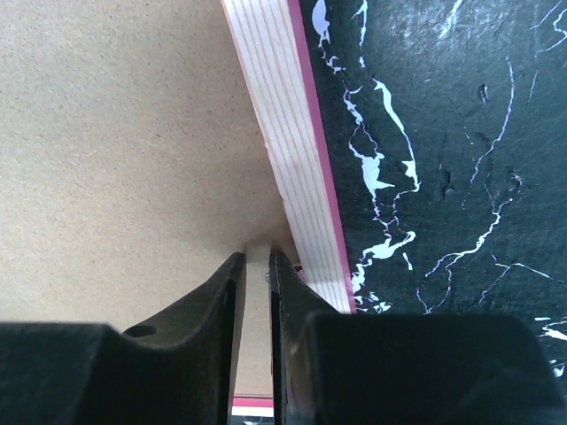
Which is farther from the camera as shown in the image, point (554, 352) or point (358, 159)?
point (554, 352)

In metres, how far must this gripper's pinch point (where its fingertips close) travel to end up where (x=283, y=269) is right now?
0.032

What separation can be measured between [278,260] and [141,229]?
59mm

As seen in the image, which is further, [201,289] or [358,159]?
[358,159]

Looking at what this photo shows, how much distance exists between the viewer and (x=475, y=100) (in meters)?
0.112

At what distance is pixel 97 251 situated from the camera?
0.161 m

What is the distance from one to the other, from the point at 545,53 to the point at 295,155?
7.1cm

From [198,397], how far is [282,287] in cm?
4.6

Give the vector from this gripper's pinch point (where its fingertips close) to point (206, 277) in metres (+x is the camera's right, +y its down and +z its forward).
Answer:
(-0.022, 0.009, 0.018)

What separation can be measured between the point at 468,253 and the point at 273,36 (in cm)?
11.4

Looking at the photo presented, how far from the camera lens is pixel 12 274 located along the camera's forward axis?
0.582 feet

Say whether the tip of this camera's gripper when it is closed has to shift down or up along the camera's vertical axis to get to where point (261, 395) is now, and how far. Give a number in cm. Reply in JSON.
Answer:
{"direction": "down", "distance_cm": 9.6}

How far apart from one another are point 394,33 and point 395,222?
0.228 feet

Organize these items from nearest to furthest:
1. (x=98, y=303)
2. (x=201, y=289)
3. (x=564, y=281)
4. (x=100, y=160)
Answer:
(x=201, y=289) < (x=100, y=160) < (x=564, y=281) < (x=98, y=303)

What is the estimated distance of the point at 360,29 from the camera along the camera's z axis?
103 mm

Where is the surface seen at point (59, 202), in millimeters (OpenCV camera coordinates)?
(-85, -4, 143)

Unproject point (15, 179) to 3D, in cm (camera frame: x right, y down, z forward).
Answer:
(-9.8, -1.2, 13.7)

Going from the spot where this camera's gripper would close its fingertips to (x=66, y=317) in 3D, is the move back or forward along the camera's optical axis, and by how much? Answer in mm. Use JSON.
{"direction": "forward", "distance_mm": 51}

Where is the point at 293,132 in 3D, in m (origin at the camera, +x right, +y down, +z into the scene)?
(0.003, -0.023, 0.111)

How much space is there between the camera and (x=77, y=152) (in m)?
0.127

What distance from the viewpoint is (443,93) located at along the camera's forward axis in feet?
0.367

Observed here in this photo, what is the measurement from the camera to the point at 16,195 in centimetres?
14.2

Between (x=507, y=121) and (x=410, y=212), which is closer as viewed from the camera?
(x=507, y=121)

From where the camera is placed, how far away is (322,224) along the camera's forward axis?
0.132 m

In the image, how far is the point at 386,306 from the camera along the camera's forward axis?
18.3 cm

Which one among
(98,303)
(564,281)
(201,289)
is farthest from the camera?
(98,303)

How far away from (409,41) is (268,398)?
0.722 feet
